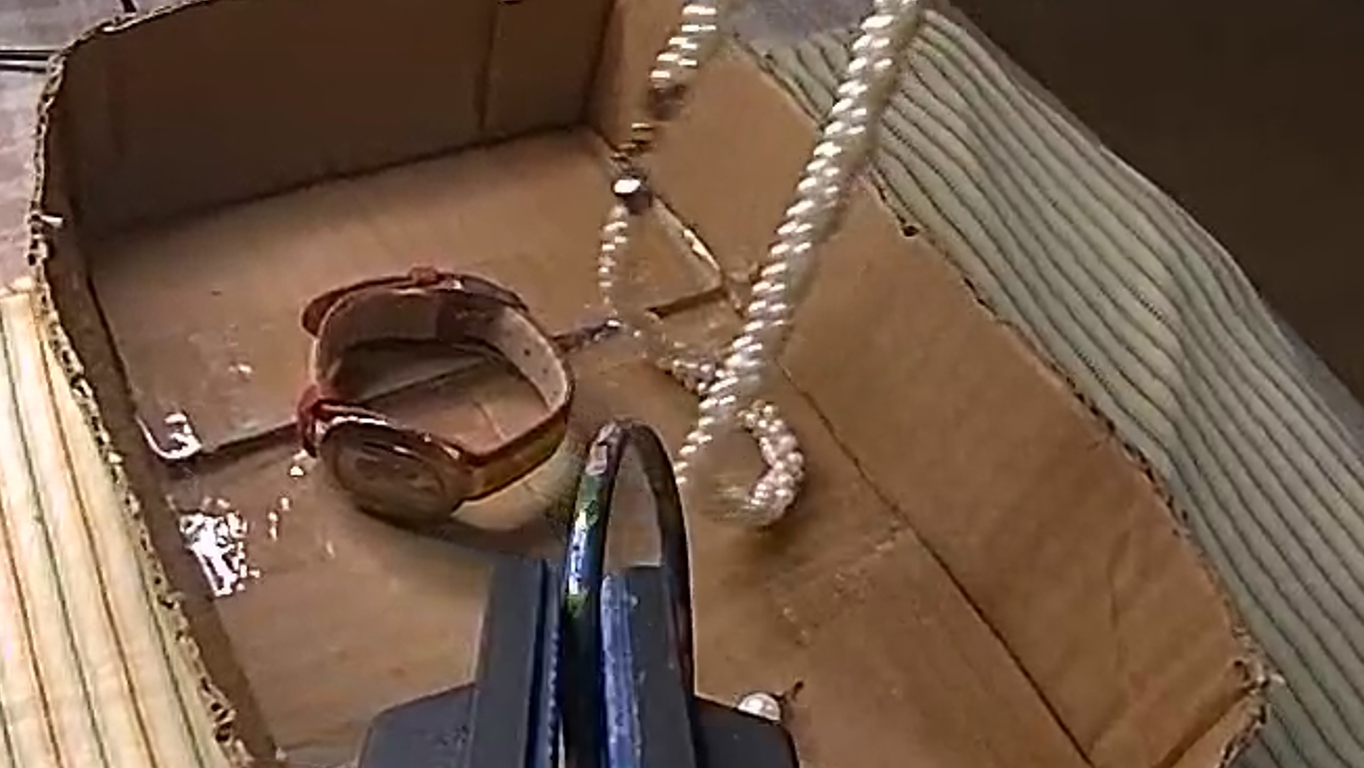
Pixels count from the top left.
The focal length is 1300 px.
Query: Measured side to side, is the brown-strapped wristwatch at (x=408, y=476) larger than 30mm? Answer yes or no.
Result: yes
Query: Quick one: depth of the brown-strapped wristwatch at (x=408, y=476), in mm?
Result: 272
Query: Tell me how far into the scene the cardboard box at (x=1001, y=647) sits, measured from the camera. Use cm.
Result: 27.3
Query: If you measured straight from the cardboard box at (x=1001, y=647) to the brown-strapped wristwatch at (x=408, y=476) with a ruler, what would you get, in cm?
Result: 13.8
